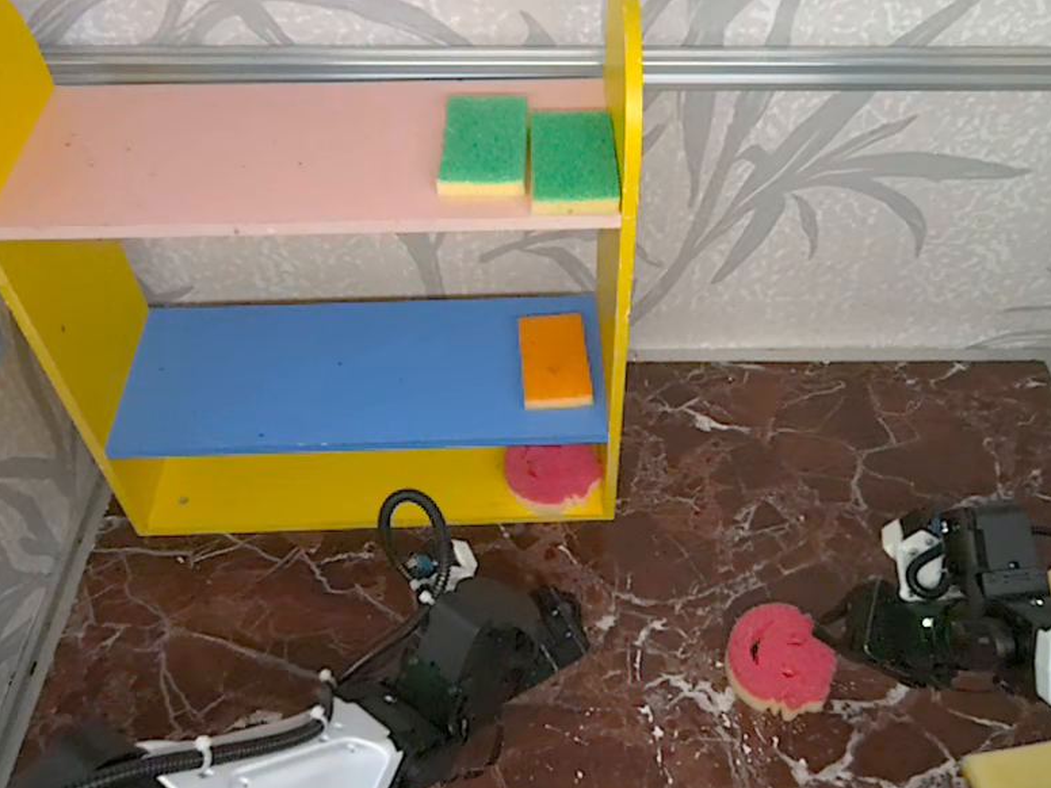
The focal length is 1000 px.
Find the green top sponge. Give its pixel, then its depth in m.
(482, 153), 0.790 m
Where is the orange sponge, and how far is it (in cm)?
(554, 347), 103.1 cm
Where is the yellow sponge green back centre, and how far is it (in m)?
(574, 157), 0.787 m
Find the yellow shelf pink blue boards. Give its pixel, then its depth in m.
(205, 419), 0.980 m
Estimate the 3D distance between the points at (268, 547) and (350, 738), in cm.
49.7
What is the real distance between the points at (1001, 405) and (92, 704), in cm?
105.0
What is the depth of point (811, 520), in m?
1.085
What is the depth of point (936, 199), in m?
1.119
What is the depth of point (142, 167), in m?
0.809
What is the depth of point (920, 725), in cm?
93.8
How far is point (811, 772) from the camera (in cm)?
90.8
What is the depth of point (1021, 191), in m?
1.106
